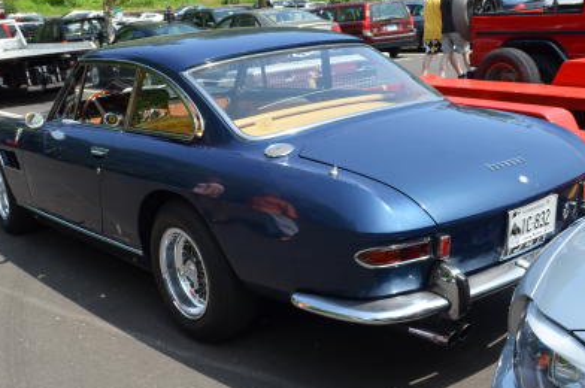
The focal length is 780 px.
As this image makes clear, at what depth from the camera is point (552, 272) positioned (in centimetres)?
233

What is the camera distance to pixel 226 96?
416 cm

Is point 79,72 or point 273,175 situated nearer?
point 273,175

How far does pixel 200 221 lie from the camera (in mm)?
3874

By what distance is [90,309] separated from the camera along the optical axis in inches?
187

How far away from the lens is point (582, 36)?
7.58 m

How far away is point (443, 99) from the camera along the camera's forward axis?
15.3 ft

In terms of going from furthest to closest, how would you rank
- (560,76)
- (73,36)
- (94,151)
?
(73,36) > (560,76) > (94,151)

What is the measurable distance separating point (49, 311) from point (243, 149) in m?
1.87

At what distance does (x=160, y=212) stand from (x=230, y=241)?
663 millimetres

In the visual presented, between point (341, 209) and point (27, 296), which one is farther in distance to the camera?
point (27, 296)

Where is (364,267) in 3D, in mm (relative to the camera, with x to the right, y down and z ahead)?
(291, 298, 3185)

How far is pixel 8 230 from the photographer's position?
21.1 ft

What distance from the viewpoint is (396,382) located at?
12.0ft

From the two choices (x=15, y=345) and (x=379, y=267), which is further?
(x=15, y=345)

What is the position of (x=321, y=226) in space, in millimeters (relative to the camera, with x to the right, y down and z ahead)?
(119, 132, 3244)

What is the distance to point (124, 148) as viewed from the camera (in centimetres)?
442

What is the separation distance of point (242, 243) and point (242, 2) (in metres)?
56.4

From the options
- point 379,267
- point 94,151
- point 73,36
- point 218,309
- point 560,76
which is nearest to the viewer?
point 379,267

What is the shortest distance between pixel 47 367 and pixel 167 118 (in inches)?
58.1

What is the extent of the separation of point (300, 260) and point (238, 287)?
1.84ft

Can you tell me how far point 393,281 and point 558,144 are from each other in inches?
53.9

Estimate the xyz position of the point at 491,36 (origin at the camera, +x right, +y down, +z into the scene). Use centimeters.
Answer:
(215, -171, 849)
